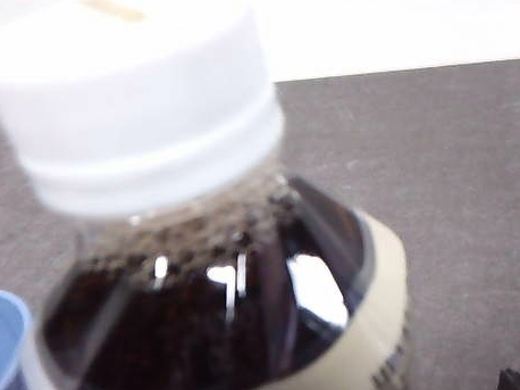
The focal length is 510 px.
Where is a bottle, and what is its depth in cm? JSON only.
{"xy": [216, 355], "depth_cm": 6.7}
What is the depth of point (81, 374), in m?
0.07
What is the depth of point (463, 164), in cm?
41.5
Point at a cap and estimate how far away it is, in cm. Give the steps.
Pixel: (135, 101)
Endpoints: (8, 135), (263, 61)
Size in pixels = √((263 − 8)² + (135 − 61)²) = 266 px
Actual size ≈ 3.9 cm
Depth = focal length × actual size ÷ size in pixels = 510 × 3.9 ÷ 266 = 7.5 cm
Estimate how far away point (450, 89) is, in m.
0.52
